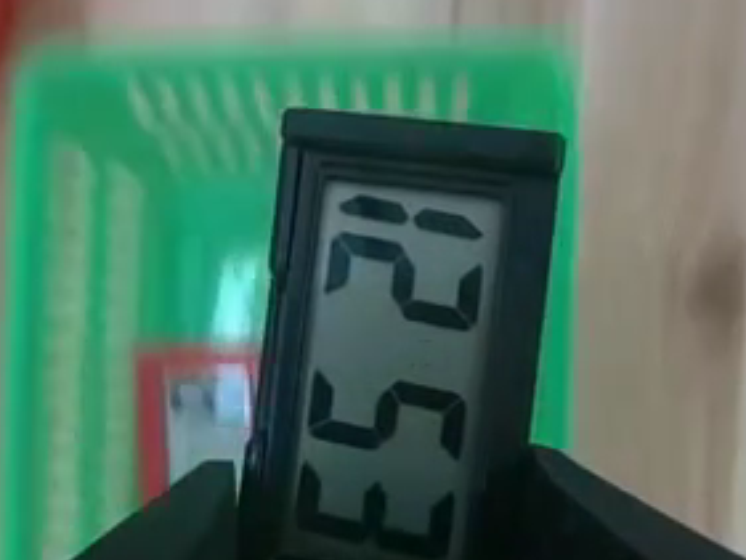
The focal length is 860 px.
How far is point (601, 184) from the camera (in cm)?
21.5
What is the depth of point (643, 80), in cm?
21.3
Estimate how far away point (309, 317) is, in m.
0.109
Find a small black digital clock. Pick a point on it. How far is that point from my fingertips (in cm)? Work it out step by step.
Where the fingertips would meet: at (382, 490), depth: about 11.0 cm
Small black digital clock: at (407, 410), depth: about 10.7 cm
Ahead = object depth - fingertip depth = 10.7 - 11.0 = -0.3 cm
Right of the fingertips: about 0.3 cm
Down from the fingertips: about -1.0 cm
Total distance = sqrt(ahead^2 + right^2 + down^2) = sqrt((-0.3)^2 + 0.3^2 + (-1.0)^2) = 1.1 cm
